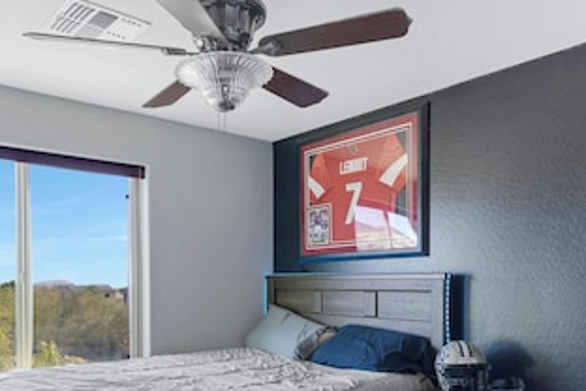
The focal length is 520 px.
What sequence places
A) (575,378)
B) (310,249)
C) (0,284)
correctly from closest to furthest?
(575,378), (0,284), (310,249)

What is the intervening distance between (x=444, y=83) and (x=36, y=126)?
2.59 m

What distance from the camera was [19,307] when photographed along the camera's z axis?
3215 mm

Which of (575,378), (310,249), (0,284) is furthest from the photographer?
(310,249)

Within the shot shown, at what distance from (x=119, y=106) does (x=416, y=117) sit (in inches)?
79.5

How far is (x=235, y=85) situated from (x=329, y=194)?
7.25 ft

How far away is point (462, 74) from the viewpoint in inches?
129

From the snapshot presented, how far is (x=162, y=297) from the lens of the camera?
3.83 meters

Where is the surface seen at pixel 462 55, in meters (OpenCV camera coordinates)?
(0.90, -0.72, 3.02)

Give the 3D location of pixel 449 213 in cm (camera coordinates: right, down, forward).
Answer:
(98, 13, 339)

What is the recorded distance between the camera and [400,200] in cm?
366

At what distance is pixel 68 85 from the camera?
3.30 m

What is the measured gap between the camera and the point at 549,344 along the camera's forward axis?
2802mm

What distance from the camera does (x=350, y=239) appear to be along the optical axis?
3964 millimetres

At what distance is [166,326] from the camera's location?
3.82 m

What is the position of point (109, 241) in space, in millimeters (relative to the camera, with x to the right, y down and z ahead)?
(-1361, 349, 3779)

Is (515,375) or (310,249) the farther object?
(310,249)

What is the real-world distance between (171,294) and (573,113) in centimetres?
282

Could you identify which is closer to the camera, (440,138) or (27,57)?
(27,57)

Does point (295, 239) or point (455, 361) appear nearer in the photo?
point (455, 361)

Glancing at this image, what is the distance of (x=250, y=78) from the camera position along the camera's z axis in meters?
2.08

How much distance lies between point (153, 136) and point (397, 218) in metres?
1.89

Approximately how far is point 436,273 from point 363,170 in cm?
99
